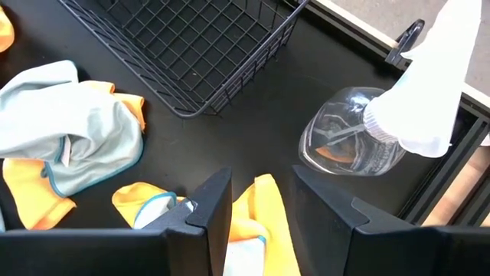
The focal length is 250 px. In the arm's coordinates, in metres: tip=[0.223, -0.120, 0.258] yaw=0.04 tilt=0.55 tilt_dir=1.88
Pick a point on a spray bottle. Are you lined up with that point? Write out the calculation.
Spray bottle: at (360, 142)
Spot straight below the gripper: (280, 178)
Offset right in the image ≈ 0.066 m
Offset up in the image ≈ 0.028 m
Image right, in the arm's axes = (cos(yaw), sin(yaw)) = (cos(0.04), sin(0.04)) = (0.999, 0.040)
Image up, in the arm's axes = (-sin(yaw), cos(yaw)) = (-0.040, 0.999)
Move = offset right × image right + offset up × image up = 0.066 × (0.999, 0.040) + 0.028 × (-0.040, 0.999) = (0.065, 0.031) m
Goal = tip + move = (0.223, -0.120) + (0.065, 0.031) = (0.288, -0.089) m
Distance to move = √(0.065² + 0.031²) = 0.072 m
Lined up (within 0.02 m)? 0.072 ≥ 0.02, so no
